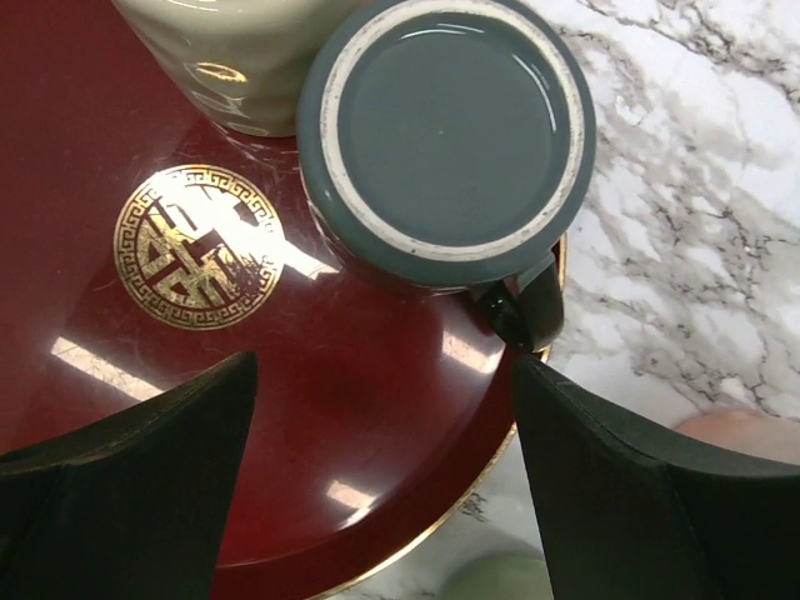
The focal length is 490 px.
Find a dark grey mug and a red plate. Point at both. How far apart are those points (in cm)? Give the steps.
Dark grey mug: pixel (445, 130), depth ≈ 12.9 cm
Red plate: pixel (381, 418), depth ≈ 21.7 cm
Difference in the image plane ≈ 9.8 cm
Depth difference = 21.7 - 12.9 = 8.8 cm
Distance = sqrt(difference in the image plane^2 + depth difference^2) = sqrt(9.8^2 + 8.8^2) = 13.2 cm
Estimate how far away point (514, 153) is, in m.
0.131
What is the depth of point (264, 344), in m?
0.212
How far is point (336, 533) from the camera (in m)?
0.216
